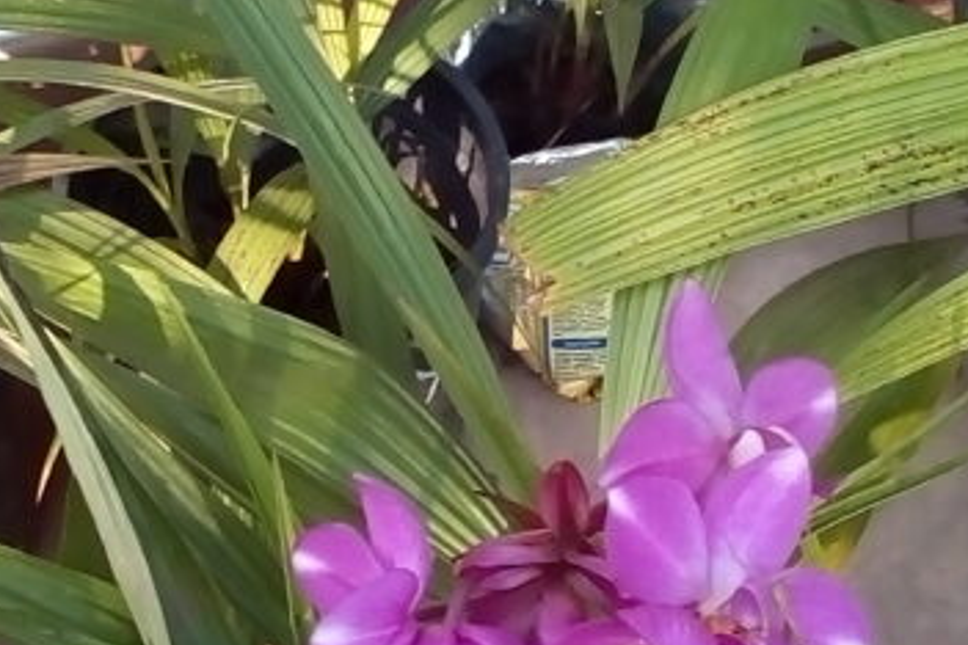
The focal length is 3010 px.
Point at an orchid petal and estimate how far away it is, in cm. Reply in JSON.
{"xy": [701, 356], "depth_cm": 66.9}
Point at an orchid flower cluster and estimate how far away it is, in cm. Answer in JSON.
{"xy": [608, 591], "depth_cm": 67.8}
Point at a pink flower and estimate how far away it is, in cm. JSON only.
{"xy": [401, 635], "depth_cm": 66.1}
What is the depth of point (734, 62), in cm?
86.2
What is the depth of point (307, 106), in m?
0.785
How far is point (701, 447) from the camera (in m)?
0.656
